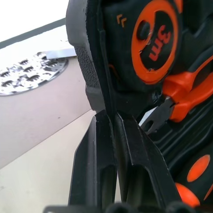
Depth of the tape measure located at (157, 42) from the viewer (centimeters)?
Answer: ~9.8 cm
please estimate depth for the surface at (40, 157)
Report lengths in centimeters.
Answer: ~20.7 cm
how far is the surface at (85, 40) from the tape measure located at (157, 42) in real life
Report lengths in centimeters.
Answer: ~4.5 cm
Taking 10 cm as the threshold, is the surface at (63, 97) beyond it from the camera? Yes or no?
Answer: yes
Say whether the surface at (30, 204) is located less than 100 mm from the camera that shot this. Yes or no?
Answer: no
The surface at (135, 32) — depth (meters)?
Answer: ~0.083 m
